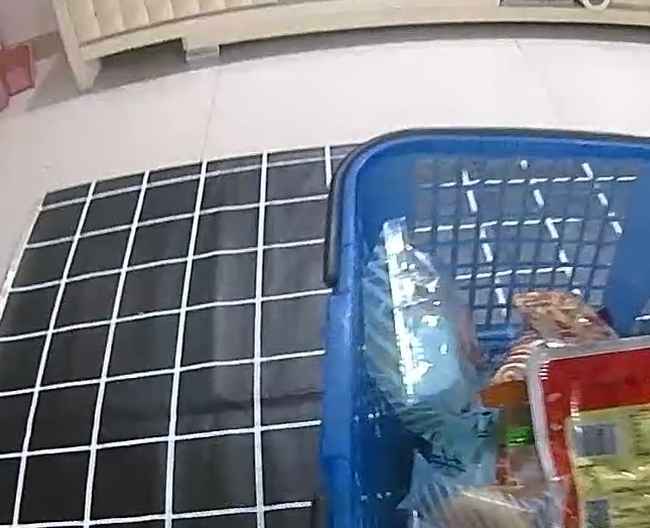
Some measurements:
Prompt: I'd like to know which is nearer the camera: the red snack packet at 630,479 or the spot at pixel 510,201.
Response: The red snack packet at 630,479 is nearer.

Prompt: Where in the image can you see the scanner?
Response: I'd need a view that shows the scanner, and this one doesn't.

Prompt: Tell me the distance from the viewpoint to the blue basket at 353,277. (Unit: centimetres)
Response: Roughly 22.7 cm.

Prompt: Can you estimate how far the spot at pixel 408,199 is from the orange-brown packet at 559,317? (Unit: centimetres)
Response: It comes to 9.7 cm.

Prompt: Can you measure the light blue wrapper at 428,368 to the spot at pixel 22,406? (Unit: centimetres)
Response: Close to 27.8 cm.

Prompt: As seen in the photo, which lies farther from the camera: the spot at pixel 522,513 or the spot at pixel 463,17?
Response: I'd go with the spot at pixel 463,17.

